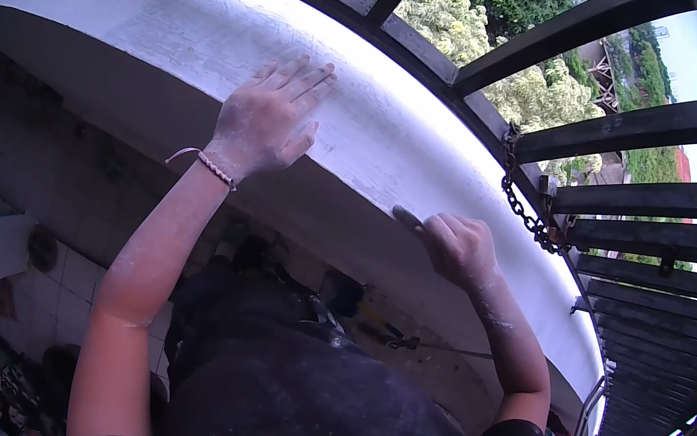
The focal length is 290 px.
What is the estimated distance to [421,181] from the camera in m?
0.373

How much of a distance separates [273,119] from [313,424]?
10.95 inches

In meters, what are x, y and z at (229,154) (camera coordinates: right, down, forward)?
(-0.121, -0.066, 0.274)

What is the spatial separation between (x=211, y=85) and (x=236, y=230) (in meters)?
1.119

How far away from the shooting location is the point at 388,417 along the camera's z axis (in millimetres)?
189

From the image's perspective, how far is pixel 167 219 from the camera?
0.819ft

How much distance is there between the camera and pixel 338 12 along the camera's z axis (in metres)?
0.251

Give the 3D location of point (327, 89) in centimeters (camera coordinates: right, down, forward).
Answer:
(-2.2, -15.2, 31.4)

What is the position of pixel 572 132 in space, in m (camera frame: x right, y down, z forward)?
(0.254, -0.095, 0.238)

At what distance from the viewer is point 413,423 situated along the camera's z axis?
0.615ft

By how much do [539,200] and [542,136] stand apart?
0.347ft

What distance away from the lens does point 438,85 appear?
0.285 meters

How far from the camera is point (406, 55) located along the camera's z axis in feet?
0.888

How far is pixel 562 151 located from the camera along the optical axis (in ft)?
0.828

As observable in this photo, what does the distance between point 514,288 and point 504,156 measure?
289mm

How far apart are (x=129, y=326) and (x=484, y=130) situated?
0.445 metres

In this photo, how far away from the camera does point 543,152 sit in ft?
0.899
